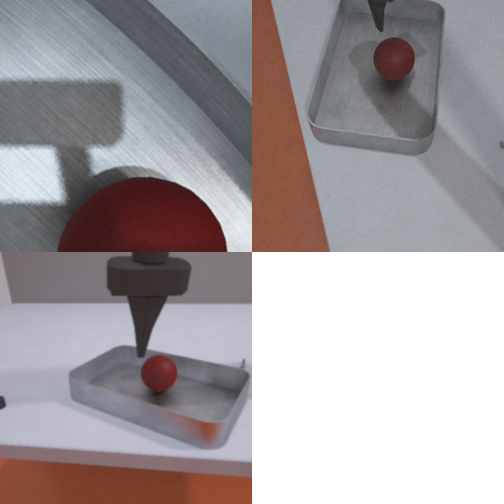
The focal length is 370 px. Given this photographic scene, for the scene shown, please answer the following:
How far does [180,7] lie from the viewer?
0.617ft

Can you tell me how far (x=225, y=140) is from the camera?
18.5 cm

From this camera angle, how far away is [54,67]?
16.8 cm

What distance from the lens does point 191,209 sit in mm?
122

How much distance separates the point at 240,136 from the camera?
172 mm
